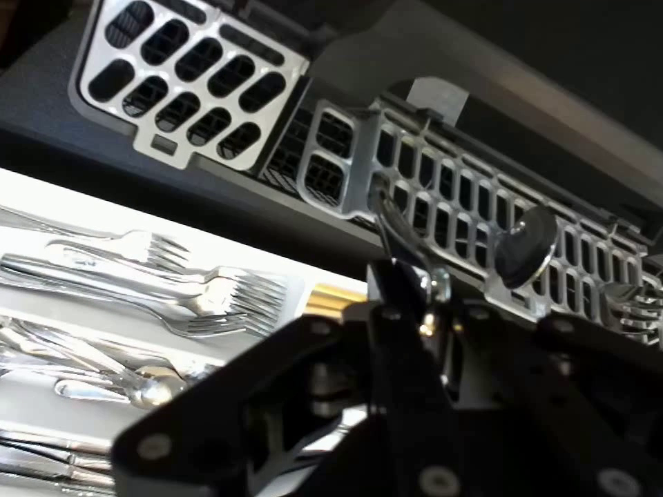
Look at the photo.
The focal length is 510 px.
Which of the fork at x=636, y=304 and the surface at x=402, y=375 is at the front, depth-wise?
the surface at x=402, y=375
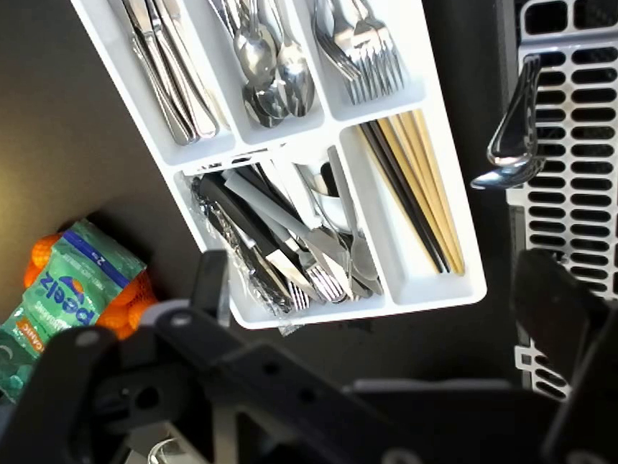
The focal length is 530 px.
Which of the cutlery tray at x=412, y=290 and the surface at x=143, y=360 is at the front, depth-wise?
the surface at x=143, y=360
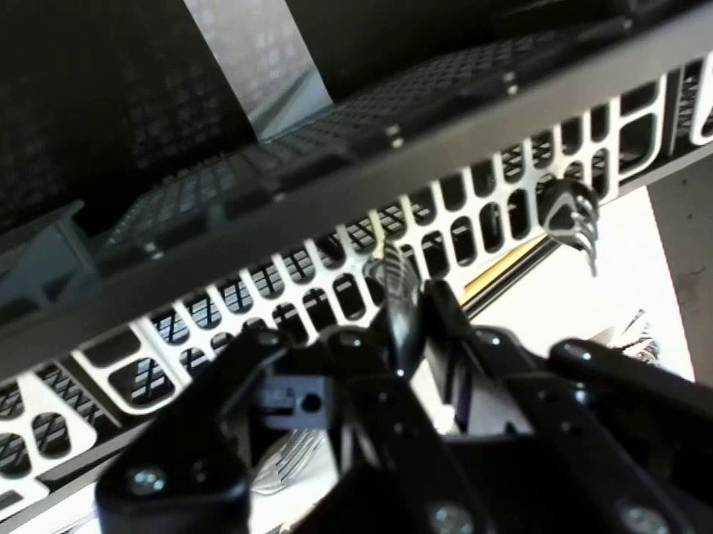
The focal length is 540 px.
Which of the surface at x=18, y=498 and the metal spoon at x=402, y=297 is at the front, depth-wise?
the metal spoon at x=402, y=297
